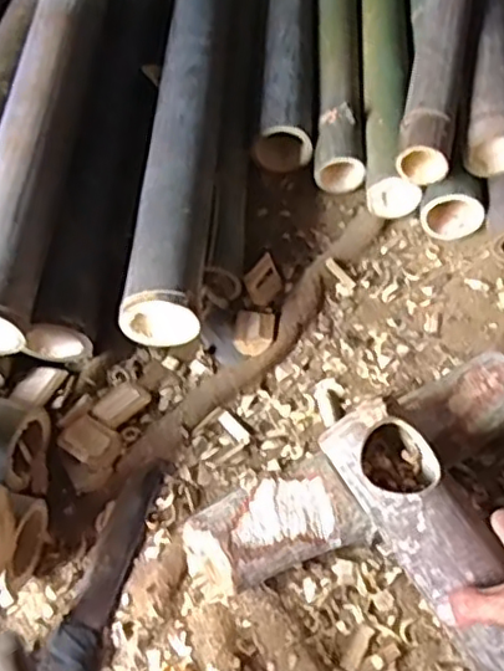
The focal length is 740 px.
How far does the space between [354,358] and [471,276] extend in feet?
0.554

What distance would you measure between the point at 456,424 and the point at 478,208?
0.894 ft

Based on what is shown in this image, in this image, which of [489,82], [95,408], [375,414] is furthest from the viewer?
[489,82]

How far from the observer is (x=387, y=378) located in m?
0.746

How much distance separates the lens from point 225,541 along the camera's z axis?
592mm

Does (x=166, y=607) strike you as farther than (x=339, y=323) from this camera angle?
No

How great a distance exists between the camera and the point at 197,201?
28.34 inches

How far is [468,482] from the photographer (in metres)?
0.681

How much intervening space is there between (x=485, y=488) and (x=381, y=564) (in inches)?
4.87

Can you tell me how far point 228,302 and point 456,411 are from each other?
26.3cm

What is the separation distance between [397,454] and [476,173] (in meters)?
0.353

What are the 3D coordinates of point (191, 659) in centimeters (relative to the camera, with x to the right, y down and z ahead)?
(-5.0, 26.4, 59.5)

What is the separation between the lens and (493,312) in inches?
30.84

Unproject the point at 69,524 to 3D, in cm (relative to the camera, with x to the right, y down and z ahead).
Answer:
(-16.5, 17.2, 66.1)

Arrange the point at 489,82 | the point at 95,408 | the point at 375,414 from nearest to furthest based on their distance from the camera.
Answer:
the point at 375,414 → the point at 95,408 → the point at 489,82

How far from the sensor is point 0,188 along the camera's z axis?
67.1 cm

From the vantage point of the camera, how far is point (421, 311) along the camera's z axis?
78.9 centimetres

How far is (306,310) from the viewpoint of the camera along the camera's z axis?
0.773 m

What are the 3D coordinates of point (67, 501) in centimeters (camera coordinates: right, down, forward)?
(-16.8, 15.2, 66.9)

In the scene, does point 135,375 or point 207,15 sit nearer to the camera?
point 135,375

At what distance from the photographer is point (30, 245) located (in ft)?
2.151

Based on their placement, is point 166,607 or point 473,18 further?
point 473,18

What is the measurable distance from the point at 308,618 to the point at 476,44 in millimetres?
639
